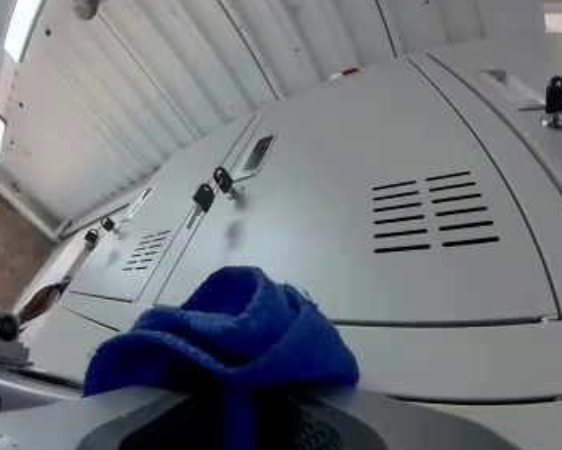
The cloth seen at (228, 329) has a depth from the camera of 0.070 m.
The depth of the point at (228, 127) is 0.509 m.
Measured from the camera, the point at (26, 257) is 2.713 m away.
Along the camera's viewing axis, the point at (245, 111) is 1.563 m out.
The point at (186, 66) appears at a camera distance of 1.367 m.
The Euclidean distance from the point at (186, 66) to the cloth seen at (228, 329) measures 1.788 m.
The distance from the camera to the point at (152, 215) is 0.346 m.
The estimated distance from the point at (245, 111) to the point at (152, 215) is 1.435 m.
